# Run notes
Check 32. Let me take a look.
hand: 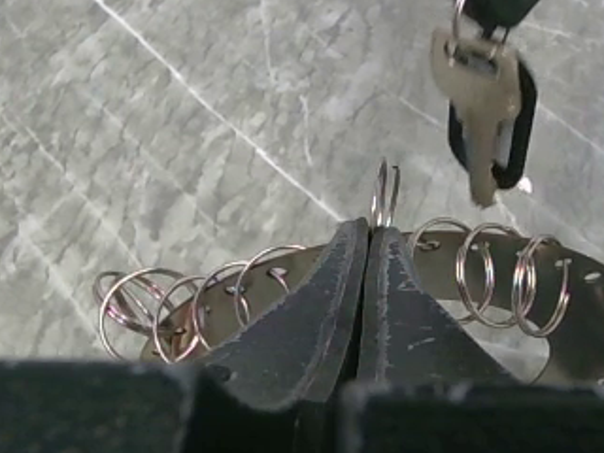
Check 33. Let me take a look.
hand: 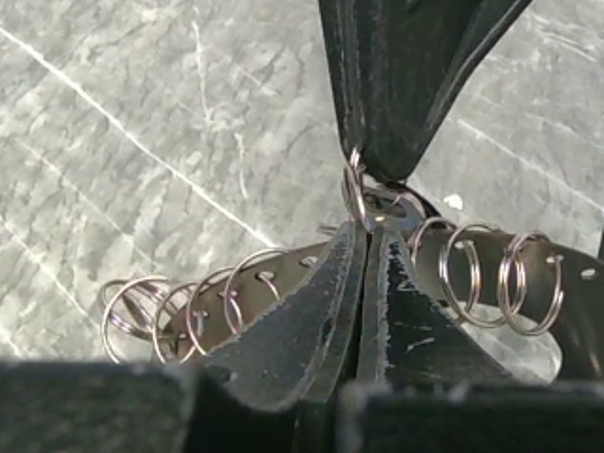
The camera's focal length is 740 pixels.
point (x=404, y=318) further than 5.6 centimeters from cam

yes

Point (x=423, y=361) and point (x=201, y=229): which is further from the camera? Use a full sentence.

Between point (x=423, y=361) and point (x=201, y=229), the greater distance from the camera belongs to point (x=201, y=229).

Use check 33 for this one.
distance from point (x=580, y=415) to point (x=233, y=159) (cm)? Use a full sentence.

Point (x=580, y=415) and point (x=233, y=159) sit about 35.8 centimeters from each other.

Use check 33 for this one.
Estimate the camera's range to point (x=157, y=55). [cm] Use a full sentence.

The distance from the camera to point (x=157, y=55) is 43.9 centimeters.

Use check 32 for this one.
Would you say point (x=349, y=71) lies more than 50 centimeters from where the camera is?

no

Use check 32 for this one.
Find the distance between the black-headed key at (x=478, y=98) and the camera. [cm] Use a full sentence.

The estimated depth of the black-headed key at (x=478, y=98) from the camera is 15.8 centimeters.

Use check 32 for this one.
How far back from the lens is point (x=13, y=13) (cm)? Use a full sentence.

Measured from the camera, point (x=13, y=13) is 41.8 centimeters away.

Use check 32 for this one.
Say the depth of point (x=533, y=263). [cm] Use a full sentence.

The camera sees point (x=533, y=263) at a depth of 15.2 centimeters.

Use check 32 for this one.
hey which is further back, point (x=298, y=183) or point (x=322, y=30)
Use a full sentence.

Of point (x=298, y=183) and point (x=322, y=30), the one sitting further away is point (x=322, y=30).

